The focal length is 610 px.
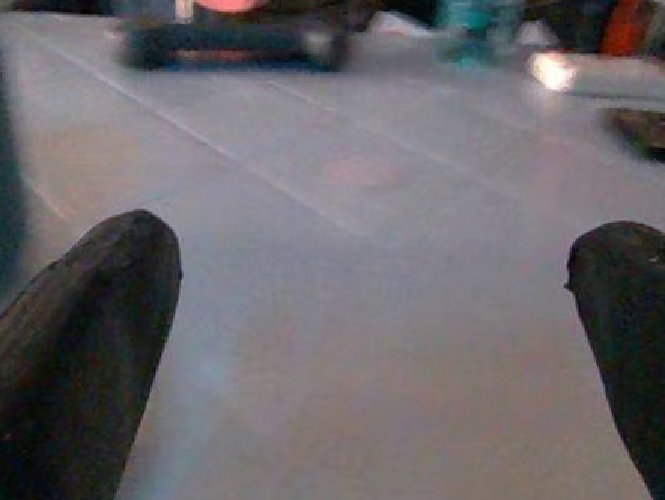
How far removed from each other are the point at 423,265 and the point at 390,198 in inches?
2.51

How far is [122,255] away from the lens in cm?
8.1

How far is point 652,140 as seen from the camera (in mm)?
377

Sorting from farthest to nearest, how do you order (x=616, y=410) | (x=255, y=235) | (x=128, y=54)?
1. (x=128, y=54)
2. (x=255, y=235)
3. (x=616, y=410)

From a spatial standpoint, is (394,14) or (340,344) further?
(394,14)

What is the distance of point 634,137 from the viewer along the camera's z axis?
1.274 ft

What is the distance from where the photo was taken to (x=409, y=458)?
0.163 m

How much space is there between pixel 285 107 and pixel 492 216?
0.618 feet

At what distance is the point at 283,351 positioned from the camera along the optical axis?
201 mm

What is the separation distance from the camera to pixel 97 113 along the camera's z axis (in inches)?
15.39

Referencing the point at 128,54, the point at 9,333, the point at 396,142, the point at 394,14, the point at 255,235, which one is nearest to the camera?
the point at 9,333

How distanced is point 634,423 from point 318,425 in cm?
10.3

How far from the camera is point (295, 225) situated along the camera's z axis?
276 millimetres

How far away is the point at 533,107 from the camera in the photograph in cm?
44.6

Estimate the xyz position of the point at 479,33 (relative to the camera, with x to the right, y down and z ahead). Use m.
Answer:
(0.131, -0.194, 0.537)

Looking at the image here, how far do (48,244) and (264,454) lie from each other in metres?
0.140

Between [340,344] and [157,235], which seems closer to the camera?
[157,235]

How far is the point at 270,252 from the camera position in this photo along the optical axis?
0.254 meters

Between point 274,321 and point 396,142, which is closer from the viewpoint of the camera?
point 274,321

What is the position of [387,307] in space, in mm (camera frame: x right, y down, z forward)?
(20, 21, 223)

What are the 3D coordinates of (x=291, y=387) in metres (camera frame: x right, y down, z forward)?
(-0.013, 0.041, 0.186)

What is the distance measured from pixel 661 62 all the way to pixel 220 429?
1.674ft

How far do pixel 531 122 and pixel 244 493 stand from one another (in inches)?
13.41
